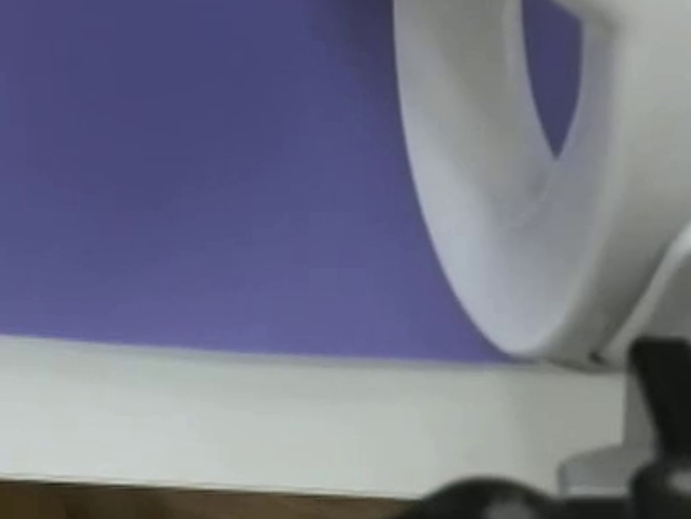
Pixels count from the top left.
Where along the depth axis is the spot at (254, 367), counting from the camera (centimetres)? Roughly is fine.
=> 35
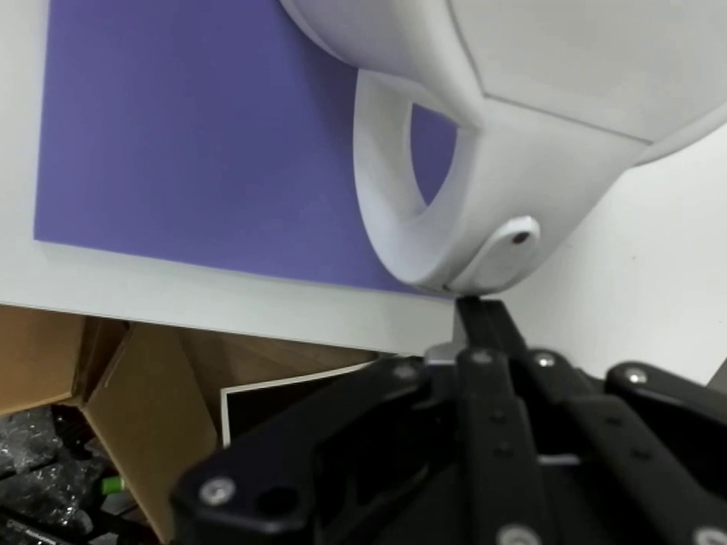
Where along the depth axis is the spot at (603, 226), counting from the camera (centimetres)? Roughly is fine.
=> 38
